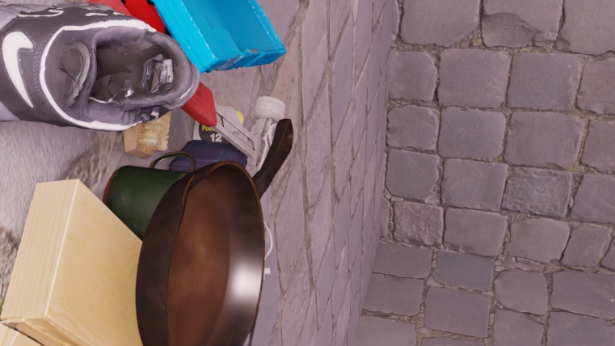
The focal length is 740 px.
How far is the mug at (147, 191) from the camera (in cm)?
76.0
